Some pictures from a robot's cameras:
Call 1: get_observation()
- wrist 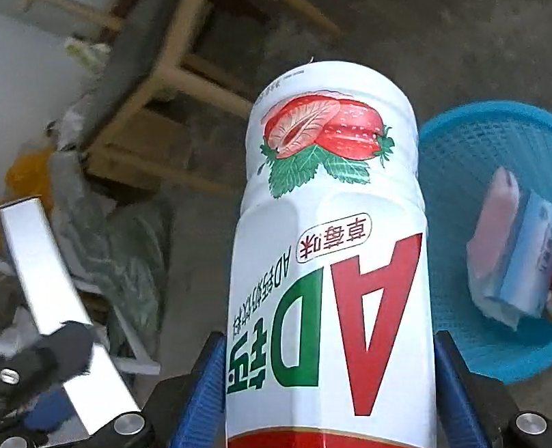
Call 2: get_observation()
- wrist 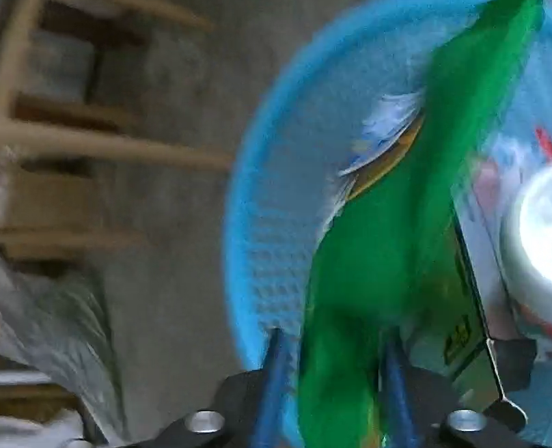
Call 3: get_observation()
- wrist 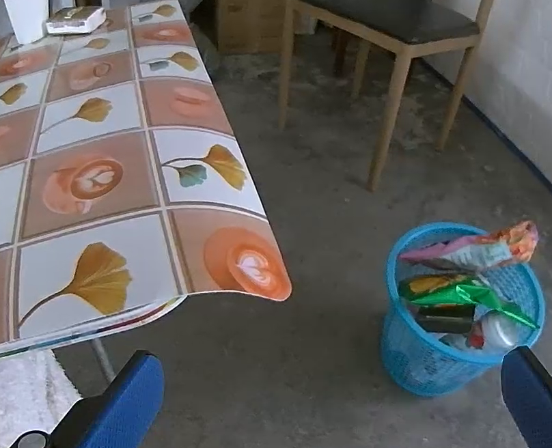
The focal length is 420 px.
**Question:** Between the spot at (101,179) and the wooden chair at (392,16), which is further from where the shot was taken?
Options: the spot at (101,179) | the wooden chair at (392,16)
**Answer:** the wooden chair at (392,16)

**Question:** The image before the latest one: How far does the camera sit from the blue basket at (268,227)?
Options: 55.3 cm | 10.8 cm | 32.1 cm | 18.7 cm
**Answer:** 32.1 cm

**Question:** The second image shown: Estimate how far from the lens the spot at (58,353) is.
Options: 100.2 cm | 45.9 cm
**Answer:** 100.2 cm

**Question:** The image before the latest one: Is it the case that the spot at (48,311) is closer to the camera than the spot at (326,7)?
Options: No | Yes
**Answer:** No

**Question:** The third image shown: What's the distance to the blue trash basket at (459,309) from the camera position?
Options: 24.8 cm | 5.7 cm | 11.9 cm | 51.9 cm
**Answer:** 51.9 cm

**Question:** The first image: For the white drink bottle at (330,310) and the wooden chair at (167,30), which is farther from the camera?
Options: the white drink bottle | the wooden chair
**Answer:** the wooden chair

